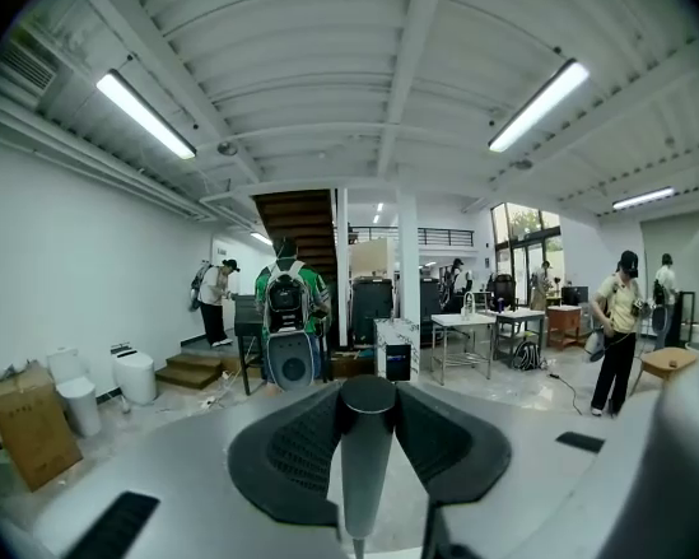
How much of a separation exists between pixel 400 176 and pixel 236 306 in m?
2.918

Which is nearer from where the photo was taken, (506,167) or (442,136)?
(442,136)

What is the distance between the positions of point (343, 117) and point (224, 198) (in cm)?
215.2

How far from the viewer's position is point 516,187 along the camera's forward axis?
2413mm

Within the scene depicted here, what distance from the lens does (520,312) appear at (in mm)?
2291

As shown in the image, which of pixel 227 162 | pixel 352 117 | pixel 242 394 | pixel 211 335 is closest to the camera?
pixel 352 117

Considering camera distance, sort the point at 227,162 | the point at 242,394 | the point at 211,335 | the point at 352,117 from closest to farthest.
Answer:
1. the point at 352,117
2. the point at 242,394
3. the point at 227,162
4. the point at 211,335

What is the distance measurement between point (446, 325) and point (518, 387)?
1206 mm

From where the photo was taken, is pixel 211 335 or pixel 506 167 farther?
pixel 211 335

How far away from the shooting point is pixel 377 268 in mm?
3893

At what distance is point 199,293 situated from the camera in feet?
9.600

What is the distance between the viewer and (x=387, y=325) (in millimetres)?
1955

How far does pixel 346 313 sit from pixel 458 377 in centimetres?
177.8

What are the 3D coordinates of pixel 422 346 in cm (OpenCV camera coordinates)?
(107.3, 100.2, 261.4)

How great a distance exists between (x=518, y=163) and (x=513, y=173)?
1.928 feet

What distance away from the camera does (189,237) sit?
2881mm

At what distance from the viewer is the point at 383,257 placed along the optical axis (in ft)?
12.449

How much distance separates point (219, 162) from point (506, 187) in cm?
411.2

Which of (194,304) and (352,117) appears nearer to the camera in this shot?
(352,117)

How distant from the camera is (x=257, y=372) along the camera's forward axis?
7.666 feet

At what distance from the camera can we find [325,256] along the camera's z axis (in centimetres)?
410.3

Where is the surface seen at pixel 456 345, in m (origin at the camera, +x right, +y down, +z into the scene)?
(1.659, 1.024, 2.610)

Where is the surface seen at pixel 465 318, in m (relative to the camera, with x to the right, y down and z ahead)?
(1.468, 0.491, 2.148)
